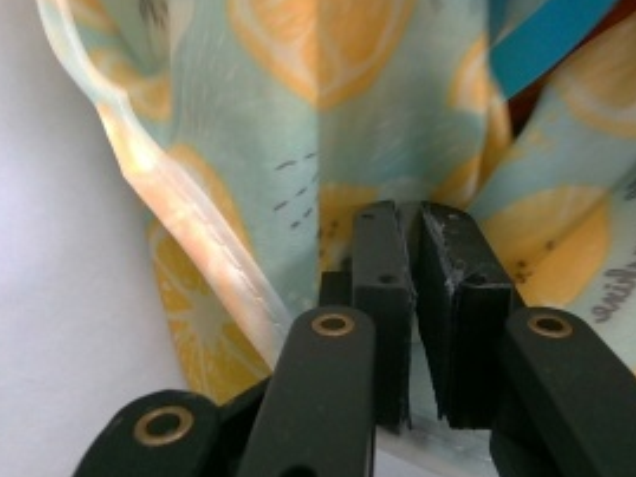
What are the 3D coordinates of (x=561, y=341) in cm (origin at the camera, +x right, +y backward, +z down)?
(3.3, -6.7, 1.4)

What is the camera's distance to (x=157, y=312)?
11.9 centimetres

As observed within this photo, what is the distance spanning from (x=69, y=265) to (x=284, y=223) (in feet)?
0.18

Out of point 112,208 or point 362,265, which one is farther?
point 112,208

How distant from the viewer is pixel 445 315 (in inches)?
3.11

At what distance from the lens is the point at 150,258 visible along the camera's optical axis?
0.12 m

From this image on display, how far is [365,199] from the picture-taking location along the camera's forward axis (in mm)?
102

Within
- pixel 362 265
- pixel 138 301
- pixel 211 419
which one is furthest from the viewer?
pixel 138 301

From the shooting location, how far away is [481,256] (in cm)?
8.4

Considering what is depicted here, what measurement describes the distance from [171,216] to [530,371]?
0.06 m

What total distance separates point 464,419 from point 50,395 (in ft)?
0.26

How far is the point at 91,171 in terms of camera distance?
0.13 meters

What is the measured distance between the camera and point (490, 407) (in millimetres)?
79

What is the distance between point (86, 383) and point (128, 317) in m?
0.02

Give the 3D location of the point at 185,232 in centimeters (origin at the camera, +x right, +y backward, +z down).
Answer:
(-2.3, -9.2, -0.1)

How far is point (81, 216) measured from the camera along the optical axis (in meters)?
0.12

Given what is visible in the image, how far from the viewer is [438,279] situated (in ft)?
0.27

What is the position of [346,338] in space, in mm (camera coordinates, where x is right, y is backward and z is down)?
(4, -70, 14)

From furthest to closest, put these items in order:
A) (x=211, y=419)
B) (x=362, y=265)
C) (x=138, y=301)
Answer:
(x=138, y=301) > (x=362, y=265) > (x=211, y=419)

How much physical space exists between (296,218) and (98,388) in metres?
0.06

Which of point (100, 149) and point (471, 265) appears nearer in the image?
point (471, 265)

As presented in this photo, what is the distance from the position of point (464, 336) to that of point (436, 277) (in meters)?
0.01

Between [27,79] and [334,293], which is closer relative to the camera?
[334,293]
